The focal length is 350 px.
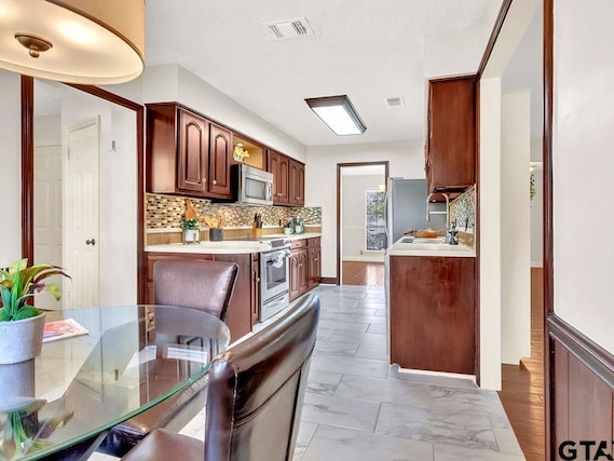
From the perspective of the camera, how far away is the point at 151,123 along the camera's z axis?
10.9 ft

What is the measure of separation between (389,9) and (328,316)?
311 cm

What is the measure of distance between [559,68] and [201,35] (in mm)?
2458

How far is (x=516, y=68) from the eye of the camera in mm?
3205

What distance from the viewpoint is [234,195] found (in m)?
4.13

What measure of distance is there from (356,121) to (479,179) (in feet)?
8.32

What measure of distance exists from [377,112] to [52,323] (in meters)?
3.95

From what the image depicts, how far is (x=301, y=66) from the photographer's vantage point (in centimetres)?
315

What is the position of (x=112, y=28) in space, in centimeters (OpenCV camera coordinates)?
(-58, -61, 108)

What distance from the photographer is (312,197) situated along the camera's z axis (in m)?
6.40

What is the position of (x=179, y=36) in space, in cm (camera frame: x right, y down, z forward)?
(-95, -145, 267)

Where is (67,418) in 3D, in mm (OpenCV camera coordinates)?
(-584, 459, 886)

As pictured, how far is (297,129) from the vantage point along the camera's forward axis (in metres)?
5.24

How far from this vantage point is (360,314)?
4.24 metres

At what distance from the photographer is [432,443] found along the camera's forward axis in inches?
67.9

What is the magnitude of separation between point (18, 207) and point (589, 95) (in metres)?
2.92

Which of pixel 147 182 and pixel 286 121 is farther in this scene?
pixel 286 121

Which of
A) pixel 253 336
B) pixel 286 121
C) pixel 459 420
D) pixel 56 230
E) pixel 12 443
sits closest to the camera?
pixel 253 336

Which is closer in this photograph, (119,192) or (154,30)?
(154,30)

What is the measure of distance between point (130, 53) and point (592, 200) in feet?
5.00

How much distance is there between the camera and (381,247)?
387 inches

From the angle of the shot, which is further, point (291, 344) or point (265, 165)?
point (265, 165)

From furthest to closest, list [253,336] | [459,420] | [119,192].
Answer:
[119,192] > [459,420] > [253,336]
